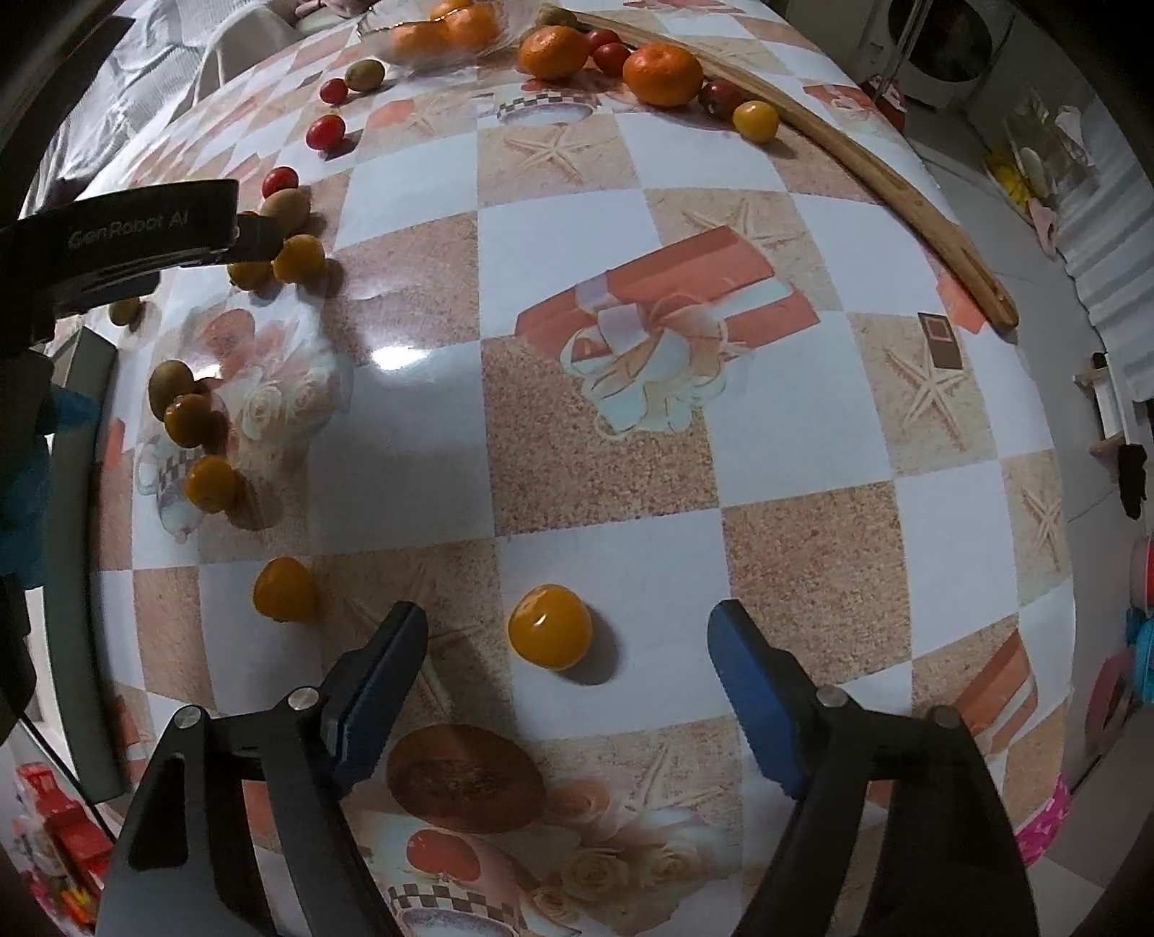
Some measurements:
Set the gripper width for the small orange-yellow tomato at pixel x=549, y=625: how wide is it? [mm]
about 22 millimeters
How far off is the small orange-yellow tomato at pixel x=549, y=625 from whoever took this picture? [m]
about 0.107 meters
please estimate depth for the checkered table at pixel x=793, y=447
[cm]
about 12.6 centimeters
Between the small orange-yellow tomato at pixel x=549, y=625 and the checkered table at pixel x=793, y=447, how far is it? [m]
about 0.091 meters
